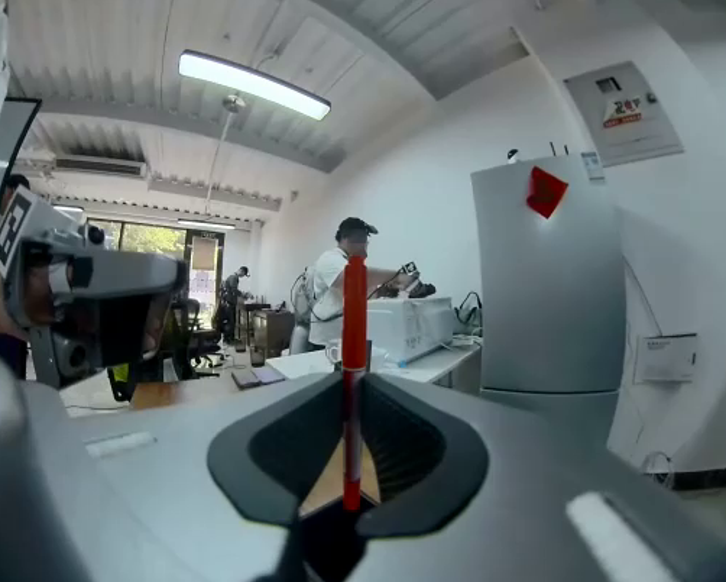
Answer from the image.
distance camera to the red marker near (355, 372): 0.4 feet
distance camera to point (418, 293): 3.7 feet
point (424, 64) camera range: 4.0 feet
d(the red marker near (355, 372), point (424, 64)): 7.5 feet
